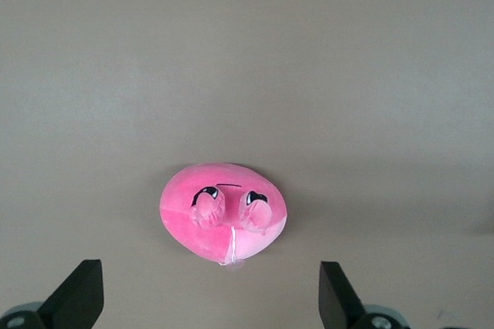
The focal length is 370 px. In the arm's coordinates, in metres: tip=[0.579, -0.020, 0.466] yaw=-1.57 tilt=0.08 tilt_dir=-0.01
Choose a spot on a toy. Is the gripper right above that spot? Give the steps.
Toy: pixel (222, 210)
Where the gripper would land: (227, 188)
Gap right in the image: about -0.007 m
Gap up in the image: about -0.028 m
Image right, in the arm's axes = (cos(yaw), sin(yaw)) = (cos(-1.57), sin(-1.57)) = (0.001, -1.000)
Image up, in the arm's axes = (-sin(yaw), cos(yaw)) = (1.000, 0.001)
Move = gap right * image right + gap up * image up = -0.007 * (0.001, -1.000) + (-0.028) * (1.000, 0.001) = (-0.028, 0.007) m
Target = tip + move = (0.579, -0.020) + (-0.028, 0.007) = (0.551, -0.013) m
Distance to move = sqrt((-0.028)^2 + 0.007^2) = 0.029 m
Lined up (within 0.02 m)? 0.029 >= 0.02, so no
